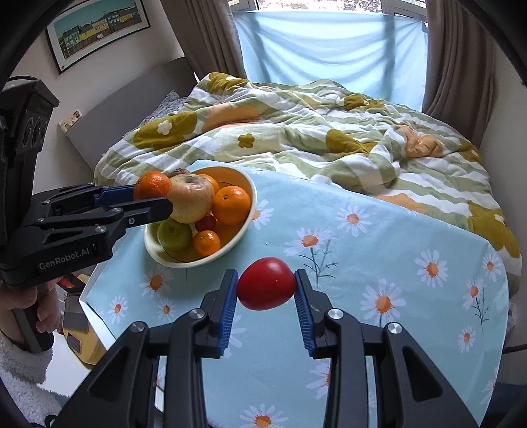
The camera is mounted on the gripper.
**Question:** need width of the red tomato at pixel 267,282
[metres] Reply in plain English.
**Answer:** The span of the red tomato at pixel 267,282 from edge to edge is 0.034 m.

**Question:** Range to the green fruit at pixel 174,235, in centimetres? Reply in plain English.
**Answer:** Looking through the camera, the green fruit at pixel 174,235 is about 26.5 cm away.

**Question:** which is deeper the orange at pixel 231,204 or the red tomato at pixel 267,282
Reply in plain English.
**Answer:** In this photo, of the orange at pixel 231,204 and the red tomato at pixel 267,282, the more distant one is the orange.

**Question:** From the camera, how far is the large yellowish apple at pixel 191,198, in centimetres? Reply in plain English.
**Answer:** The distance between the lens and the large yellowish apple at pixel 191,198 is 23.6 cm.

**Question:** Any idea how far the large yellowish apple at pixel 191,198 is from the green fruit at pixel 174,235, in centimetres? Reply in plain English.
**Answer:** distance from the large yellowish apple at pixel 191,198 to the green fruit at pixel 174,235 is roughly 6.6 cm

